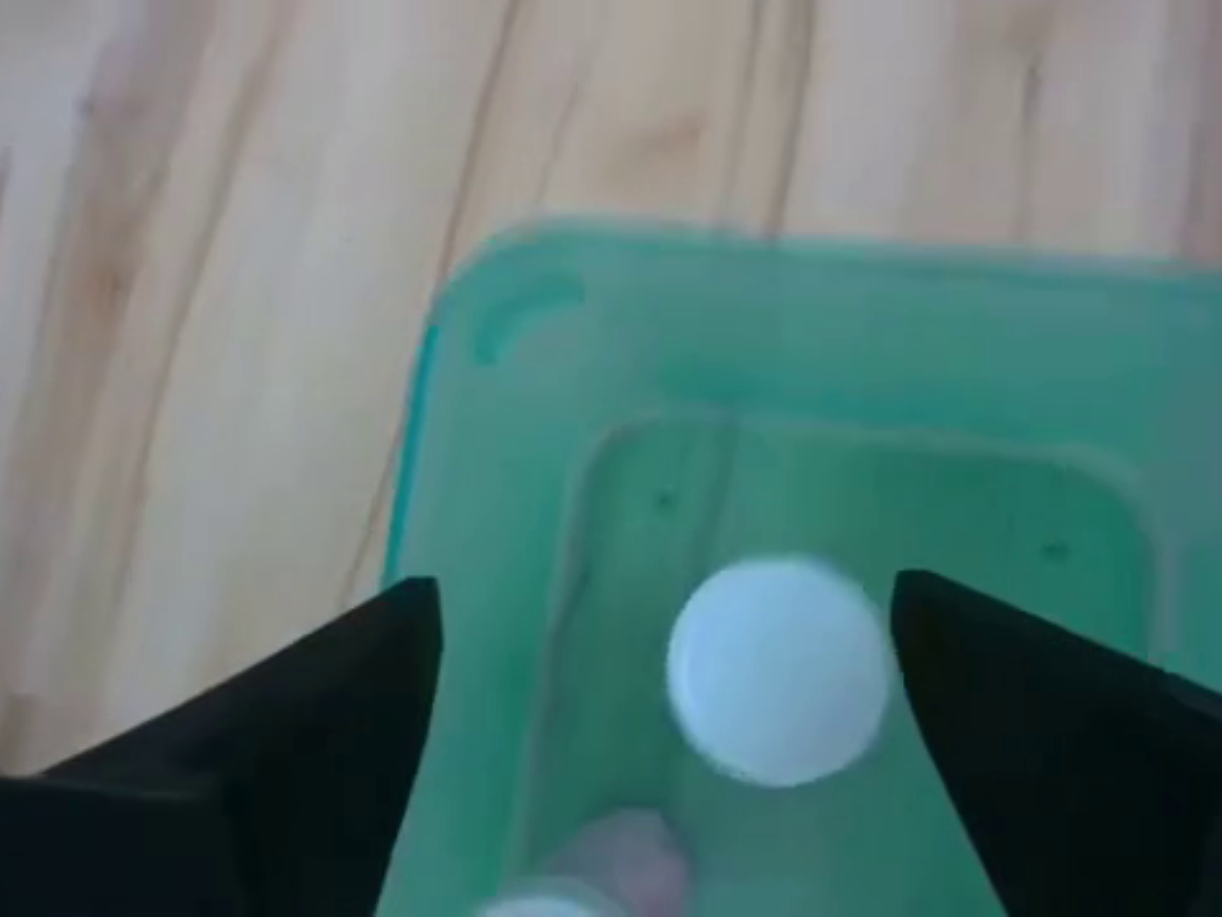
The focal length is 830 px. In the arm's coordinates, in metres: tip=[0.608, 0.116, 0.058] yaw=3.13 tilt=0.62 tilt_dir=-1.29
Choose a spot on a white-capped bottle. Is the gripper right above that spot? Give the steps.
White-capped bottle: at (780, 668)
Going straight down, the gripper lands at: (693, 629)
Error right in the picture ≈ 0.015 m
Error up in the picture ≈ -0.007 m
Picture right, in the arm's axes = (cos(yaw), sin(yaw)) = (cos(3.13), sin(3.13)) = (-1.000, 0.012)
Picture up, in the arm's axes = (-sin(yaw), cos(yaw)) = (-0.012, -1.000)
Move = error right · picture right + error up · picture up = 0.015 · (-1.000, 0.012) + (-0.007) · (-0.012, -1.000) = (-0.015, 0.007) m
New position = tip + move = (0.608, 0.116) + (-0.015, 0.007) = (0.593, 0.123) m
Distance to move = √((-0.015)² + 0.007²) = 0.017 m
Lined up (within 0.02 m)? 0.017 < 0.02, so yes
